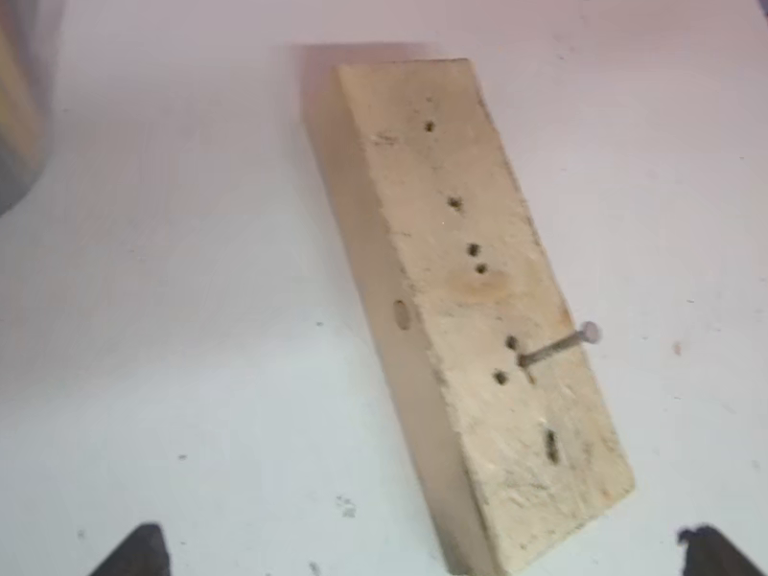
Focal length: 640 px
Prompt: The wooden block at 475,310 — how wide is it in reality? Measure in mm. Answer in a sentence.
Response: The wooden block at 475,310 is approximately 87mm in width.

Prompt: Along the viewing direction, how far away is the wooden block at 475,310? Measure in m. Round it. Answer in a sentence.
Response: From the lens, the wooden block at 475,310 is about 0.27m away.

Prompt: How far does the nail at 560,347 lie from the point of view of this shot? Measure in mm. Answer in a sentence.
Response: The estimated depth of the nail at 560,347 from the camera is 283mm.

